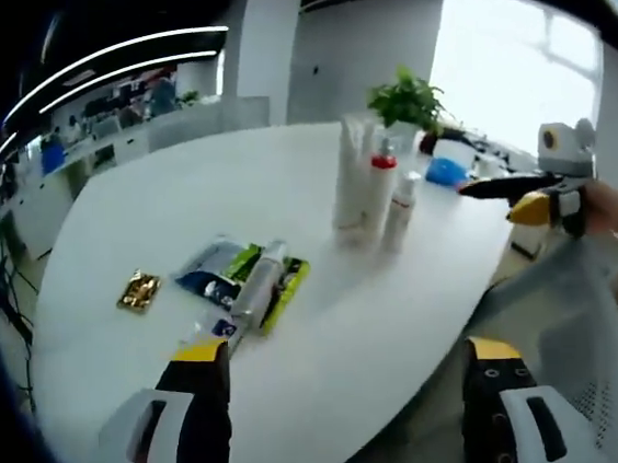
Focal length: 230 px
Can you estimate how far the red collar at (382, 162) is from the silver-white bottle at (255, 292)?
~22.6 centimeters
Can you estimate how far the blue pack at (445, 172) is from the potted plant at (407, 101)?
~45.4 centimeters
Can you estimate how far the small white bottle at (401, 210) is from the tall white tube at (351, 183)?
~7.8 centimeters
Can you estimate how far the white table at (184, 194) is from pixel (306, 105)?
~307.9 centimeters
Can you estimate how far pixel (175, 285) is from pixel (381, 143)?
~32.8 centimeters
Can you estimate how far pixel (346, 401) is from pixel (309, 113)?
~340.9 centimeters
